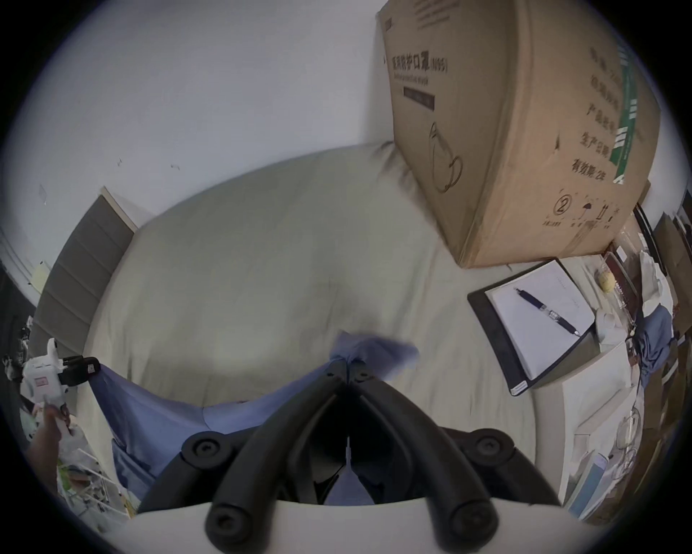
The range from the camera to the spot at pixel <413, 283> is 303 millimeters.
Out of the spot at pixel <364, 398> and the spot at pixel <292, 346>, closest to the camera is the spot at pixel <364, 398>.
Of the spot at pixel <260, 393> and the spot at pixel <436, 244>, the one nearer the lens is the spot at pixel <260, 393>.
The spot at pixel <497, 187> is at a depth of 179 millimeters.
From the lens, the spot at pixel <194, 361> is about 280 millimeters away.
